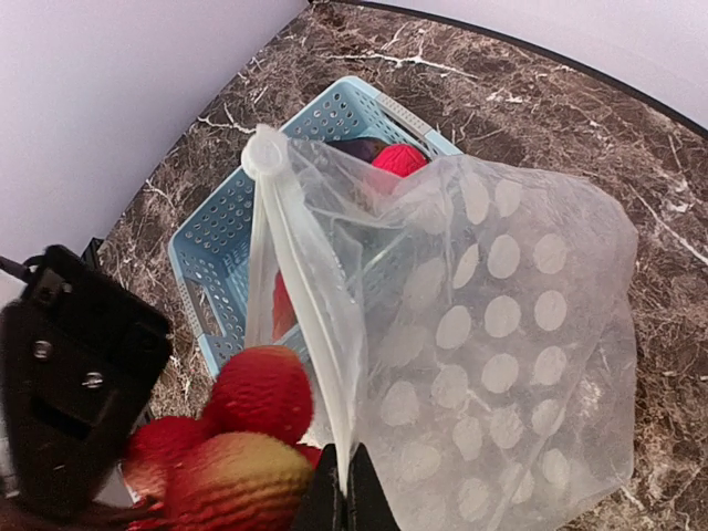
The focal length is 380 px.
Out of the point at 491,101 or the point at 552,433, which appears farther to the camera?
the point at 491,101

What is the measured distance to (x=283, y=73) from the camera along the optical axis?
59.0 centimetres

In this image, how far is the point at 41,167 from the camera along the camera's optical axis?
1.811 feet

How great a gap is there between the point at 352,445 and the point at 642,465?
30.2cm

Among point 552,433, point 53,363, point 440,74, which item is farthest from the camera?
point 440,74

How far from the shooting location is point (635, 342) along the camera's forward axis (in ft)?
0.816

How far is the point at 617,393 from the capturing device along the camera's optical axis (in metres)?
0.225

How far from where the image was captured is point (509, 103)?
38.1 cm

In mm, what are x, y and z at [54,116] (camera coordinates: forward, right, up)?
(516, -528, 273)

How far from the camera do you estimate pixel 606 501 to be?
0.218 meters

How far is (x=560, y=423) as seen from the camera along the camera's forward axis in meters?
0.219

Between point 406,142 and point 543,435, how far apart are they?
300mm

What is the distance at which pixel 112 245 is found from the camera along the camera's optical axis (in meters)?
0.661

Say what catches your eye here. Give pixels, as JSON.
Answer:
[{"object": "dotted bag", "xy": [509, 321]}]

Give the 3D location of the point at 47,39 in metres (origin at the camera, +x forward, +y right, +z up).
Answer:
(0.425, -0.505, 0.386)

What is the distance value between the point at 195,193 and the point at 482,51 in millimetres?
481

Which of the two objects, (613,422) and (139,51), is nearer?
(613,422)

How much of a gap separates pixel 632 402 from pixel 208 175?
0.625 m
